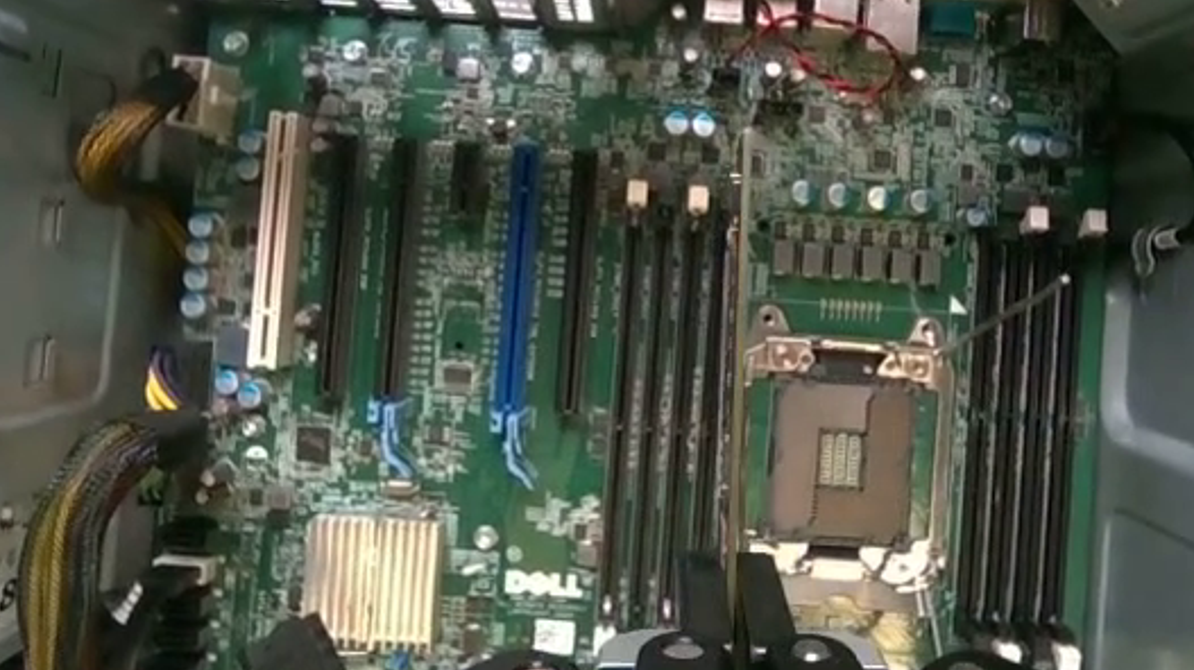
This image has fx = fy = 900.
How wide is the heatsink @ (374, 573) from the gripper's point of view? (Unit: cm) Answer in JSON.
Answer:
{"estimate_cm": 4.5}
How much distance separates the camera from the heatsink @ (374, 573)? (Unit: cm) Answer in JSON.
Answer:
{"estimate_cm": 30.0}
